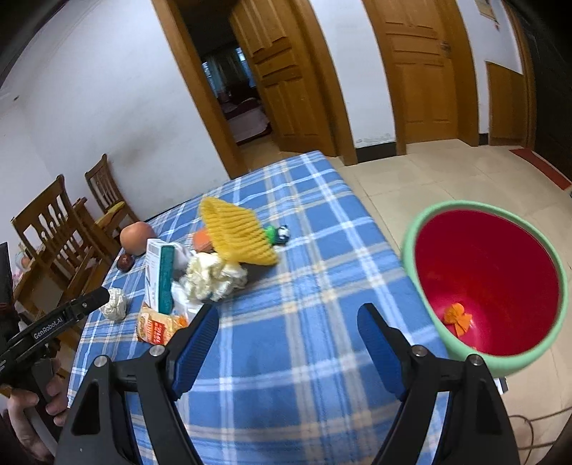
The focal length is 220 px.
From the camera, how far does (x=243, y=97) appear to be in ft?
10.466

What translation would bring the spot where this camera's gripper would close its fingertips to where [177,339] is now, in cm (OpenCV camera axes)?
(-4.7, 0.1, -5.2)

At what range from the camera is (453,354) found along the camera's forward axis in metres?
0.133

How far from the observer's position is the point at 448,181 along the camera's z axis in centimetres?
110.1

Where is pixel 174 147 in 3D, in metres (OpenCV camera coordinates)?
(-0.862, -0.771, 1.397)

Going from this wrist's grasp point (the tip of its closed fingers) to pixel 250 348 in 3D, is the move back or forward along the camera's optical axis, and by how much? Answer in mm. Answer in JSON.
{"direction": "forward", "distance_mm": 53}

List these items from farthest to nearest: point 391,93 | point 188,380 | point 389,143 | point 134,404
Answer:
1. point 389,143
2. point 391,93
3. point 134,404
4. point 188,380

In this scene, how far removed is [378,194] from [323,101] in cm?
86.8

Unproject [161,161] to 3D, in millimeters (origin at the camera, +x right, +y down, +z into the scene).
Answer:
(-1011, -698, 1452)

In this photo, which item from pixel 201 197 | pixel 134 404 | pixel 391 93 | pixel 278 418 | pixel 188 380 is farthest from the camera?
pixel 391 93

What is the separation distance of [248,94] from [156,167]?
2685mm

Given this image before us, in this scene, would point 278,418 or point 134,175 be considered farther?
point 134,175

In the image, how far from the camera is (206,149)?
144.7 cm

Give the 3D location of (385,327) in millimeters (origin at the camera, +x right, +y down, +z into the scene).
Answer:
(43, 35, 85)

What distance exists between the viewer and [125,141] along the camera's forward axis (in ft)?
4.151

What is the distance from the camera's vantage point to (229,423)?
133mm

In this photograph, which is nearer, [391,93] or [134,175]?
[391,93]

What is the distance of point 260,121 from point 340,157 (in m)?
1.898

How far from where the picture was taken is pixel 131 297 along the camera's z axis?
0.295 m

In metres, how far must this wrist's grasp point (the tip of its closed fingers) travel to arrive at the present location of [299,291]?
0.083

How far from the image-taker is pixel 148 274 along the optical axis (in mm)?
241

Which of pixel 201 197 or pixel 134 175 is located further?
pixel 134 175

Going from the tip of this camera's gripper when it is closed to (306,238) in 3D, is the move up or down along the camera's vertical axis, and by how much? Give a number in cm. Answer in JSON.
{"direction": "up", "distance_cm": 4.8}

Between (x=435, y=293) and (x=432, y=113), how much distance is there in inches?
76.19

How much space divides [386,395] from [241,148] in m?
3.449

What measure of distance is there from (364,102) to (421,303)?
1.572 m

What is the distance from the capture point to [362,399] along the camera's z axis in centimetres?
12.3
